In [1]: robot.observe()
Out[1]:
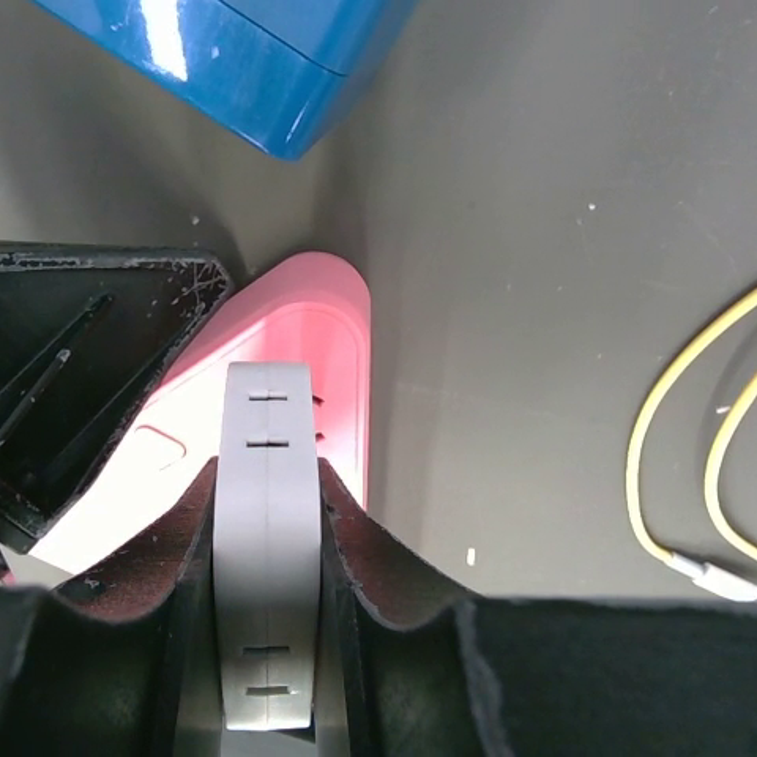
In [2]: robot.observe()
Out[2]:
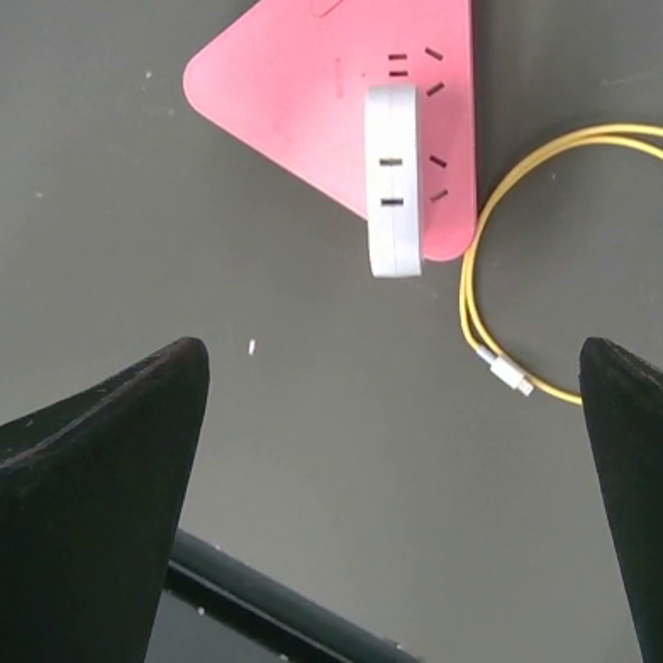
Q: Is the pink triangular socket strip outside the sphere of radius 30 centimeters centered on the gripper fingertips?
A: no
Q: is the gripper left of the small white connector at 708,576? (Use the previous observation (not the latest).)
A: yes
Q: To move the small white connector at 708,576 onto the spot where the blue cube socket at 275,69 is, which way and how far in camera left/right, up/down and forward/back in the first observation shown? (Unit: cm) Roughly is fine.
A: 13 centimeters left, 10 centimeters up, 9 centimeters back
